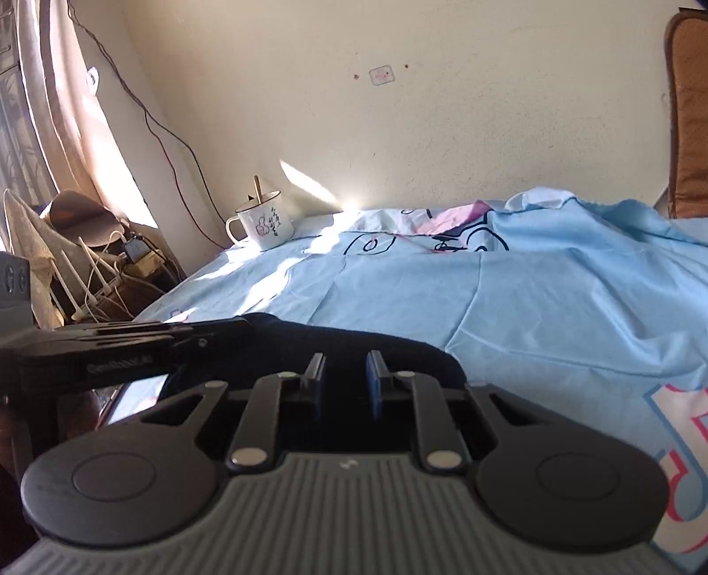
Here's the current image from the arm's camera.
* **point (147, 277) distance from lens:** 661 millimeters
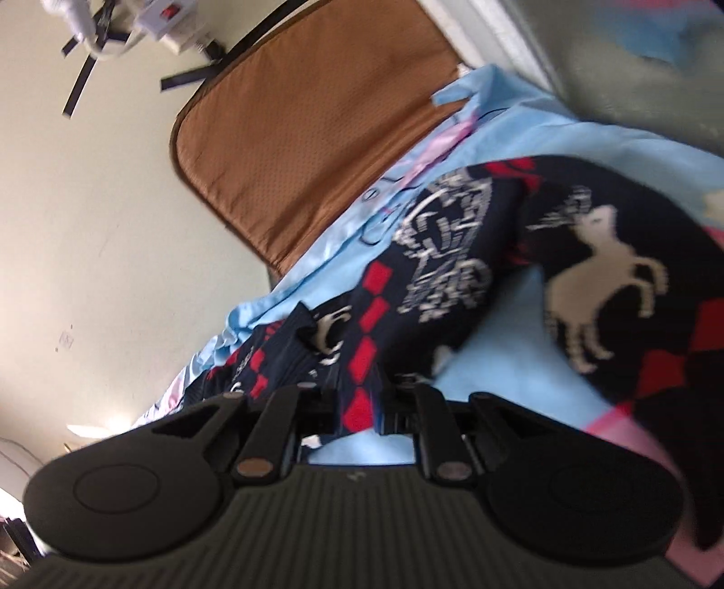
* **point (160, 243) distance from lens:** 404 millimeters
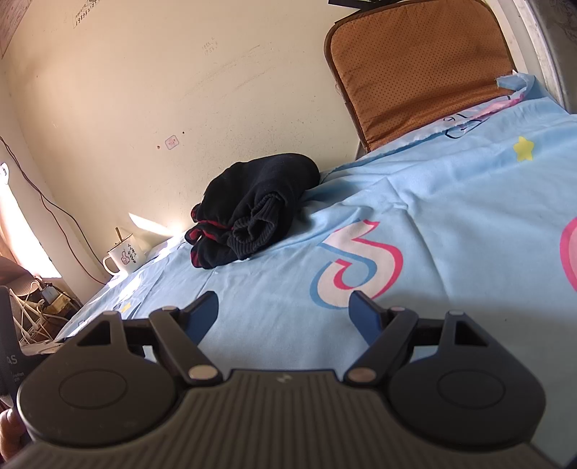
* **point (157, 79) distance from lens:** 466 millimeters
